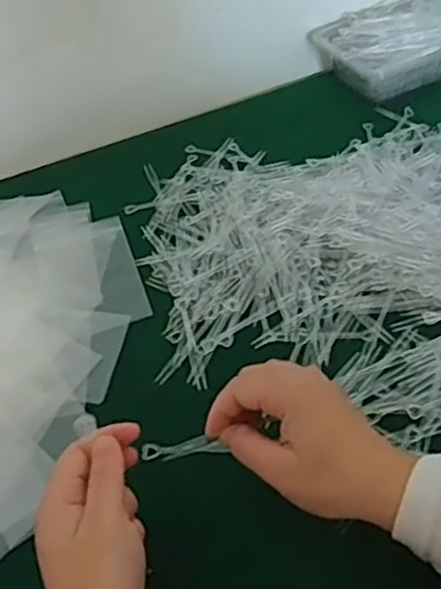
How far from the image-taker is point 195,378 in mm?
530

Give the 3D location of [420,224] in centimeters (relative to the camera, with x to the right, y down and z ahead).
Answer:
(17.2, -6.0, 57.2)

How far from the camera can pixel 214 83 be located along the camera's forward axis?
0.883 metres

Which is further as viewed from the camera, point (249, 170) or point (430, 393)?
point (249, 170)

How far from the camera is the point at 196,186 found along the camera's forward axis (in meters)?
0.673

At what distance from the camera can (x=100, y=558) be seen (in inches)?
15.15

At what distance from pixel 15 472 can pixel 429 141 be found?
47.7 centimetres

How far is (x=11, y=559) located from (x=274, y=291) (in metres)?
0.264

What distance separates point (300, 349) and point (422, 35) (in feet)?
1.301

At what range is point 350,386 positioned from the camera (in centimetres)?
50.6

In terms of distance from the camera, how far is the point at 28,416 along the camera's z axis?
1.692ft

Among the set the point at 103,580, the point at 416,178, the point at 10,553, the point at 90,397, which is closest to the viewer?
the point at 103,580

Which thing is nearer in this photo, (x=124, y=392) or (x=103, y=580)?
(x=103, y=580)

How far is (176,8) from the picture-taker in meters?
0.861

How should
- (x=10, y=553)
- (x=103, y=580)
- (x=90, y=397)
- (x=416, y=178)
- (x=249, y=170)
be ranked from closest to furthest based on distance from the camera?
(x=103, y=580), (x=10, y=553), (x=90, y=397), (x=416, y=178), (x=249, y=170)

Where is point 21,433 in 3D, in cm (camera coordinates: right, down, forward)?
(-13.8, 9.5, 50.8)

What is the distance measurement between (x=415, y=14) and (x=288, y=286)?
39.1 centimetres

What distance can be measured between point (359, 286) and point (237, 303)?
0.102 meters

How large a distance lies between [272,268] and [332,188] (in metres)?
0.104

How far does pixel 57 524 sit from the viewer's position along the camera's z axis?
15.63 inches

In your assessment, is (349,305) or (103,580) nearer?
(103,580)

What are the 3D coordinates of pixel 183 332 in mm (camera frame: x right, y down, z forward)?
(-29, 28, 558)

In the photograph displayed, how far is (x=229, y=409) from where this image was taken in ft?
1.403
